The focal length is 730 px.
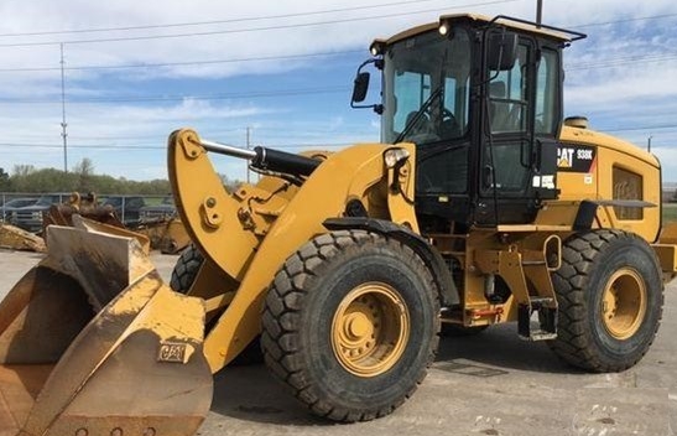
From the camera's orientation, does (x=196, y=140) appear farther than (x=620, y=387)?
No

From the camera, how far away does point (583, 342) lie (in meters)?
5.95

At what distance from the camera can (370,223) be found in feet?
15.9

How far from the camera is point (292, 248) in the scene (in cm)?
486

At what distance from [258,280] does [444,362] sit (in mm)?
2457

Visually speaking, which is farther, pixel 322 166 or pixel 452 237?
pixel 452 237

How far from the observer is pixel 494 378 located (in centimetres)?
592

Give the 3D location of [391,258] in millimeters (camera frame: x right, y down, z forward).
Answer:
(345, 261, 4761)

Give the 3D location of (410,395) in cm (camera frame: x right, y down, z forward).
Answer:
(48, 118, 485)

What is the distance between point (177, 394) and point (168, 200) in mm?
25861

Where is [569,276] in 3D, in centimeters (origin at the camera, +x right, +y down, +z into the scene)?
(189, 48, 601)

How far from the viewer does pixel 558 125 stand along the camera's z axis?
21.0 ft

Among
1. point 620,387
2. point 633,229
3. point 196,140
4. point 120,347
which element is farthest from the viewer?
point 633,229

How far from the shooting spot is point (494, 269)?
19.5 ft

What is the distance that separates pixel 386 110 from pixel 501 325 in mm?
3114

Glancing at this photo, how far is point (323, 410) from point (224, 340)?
0.74m

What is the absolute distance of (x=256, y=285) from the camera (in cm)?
468

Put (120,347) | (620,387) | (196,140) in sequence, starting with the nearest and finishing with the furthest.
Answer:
(120,347)
(196,140)
(620,387)

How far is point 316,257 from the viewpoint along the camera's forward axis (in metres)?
4.47

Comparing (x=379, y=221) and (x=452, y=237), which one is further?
(x=452, y=237)

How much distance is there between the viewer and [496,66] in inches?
214

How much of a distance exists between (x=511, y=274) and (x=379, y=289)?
1.61 metres

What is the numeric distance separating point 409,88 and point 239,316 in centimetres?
269
